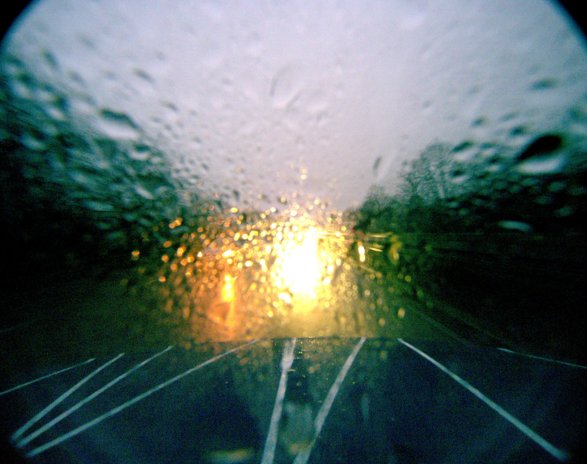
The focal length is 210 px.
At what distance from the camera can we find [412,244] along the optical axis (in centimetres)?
743

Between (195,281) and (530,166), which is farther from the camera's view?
(530,166)

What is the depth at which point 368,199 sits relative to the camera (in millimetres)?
65353

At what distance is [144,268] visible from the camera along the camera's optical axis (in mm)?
12290

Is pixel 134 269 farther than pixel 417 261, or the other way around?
pixel 134 269

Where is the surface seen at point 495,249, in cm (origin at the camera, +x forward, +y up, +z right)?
(397, -29, 387)

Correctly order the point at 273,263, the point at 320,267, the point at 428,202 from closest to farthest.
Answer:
the point at 320,267
the point at 273,263
the point at 428,202

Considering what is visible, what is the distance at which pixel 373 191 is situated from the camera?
61848mm

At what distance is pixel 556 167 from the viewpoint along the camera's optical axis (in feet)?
50.4

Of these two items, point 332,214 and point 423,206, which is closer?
point 332,214

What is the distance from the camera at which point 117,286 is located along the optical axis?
297 inches

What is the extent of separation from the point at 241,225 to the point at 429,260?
48.9 m

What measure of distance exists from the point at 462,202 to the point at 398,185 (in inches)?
681

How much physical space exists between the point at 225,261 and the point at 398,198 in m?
41.4

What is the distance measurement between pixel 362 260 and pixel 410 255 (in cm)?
363

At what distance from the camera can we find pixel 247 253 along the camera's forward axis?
13269 millimetres

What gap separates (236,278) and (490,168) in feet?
94.1

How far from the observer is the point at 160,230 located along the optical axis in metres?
21.3

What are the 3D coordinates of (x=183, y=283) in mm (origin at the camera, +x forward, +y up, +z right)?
(7560, -1789, -4081)

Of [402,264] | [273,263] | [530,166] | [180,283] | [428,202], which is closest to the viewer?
[180,283]

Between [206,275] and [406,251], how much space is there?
8.65 m

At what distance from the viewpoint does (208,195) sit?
39898 millimetres

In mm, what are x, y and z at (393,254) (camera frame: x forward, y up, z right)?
(8100, -796, 3903)
